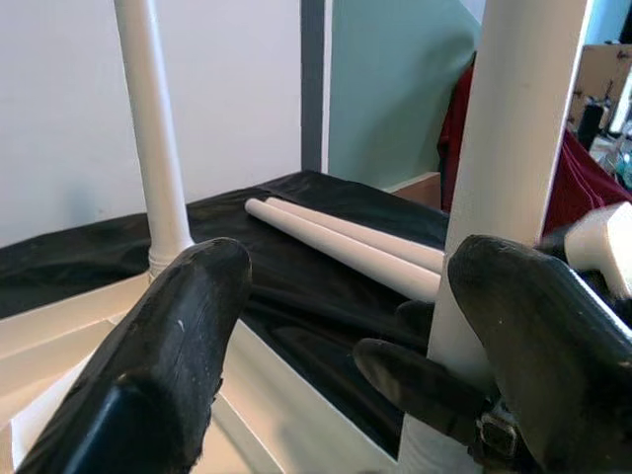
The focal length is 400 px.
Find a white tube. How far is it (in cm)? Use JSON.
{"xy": [136, 20], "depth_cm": 27.6}
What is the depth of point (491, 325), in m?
0.082
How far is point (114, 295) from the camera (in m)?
0.369
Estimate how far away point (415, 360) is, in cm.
16.3
